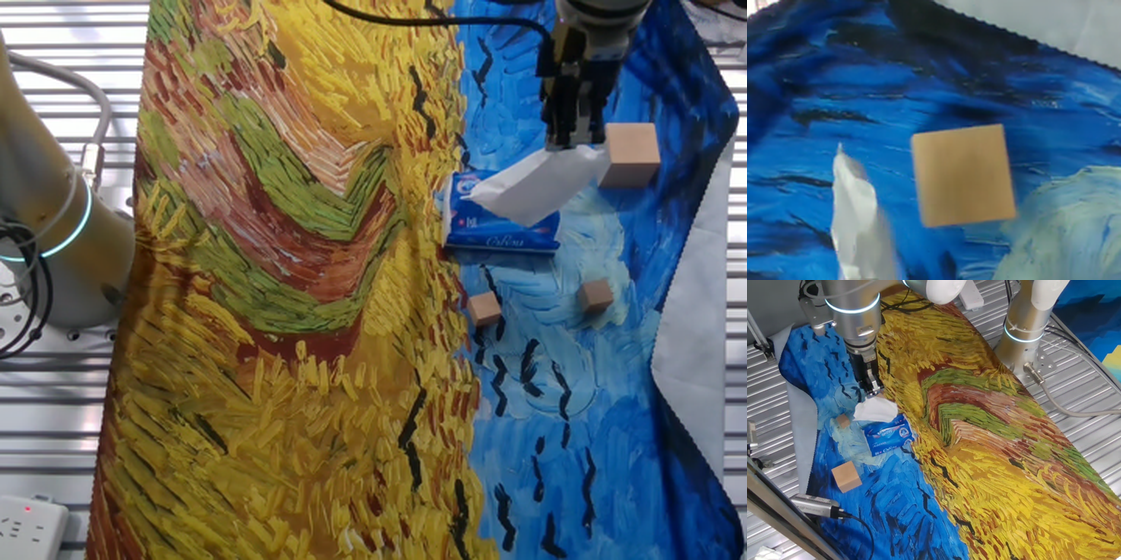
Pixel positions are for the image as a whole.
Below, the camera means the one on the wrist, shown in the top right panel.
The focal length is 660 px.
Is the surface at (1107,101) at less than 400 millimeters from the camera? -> No
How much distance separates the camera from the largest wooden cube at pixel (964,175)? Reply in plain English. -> That's 418 millimeters.
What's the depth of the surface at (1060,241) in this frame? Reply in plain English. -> Its depth is about 476 millimeters.
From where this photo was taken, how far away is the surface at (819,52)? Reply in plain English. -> Looks like 467 millimeters.
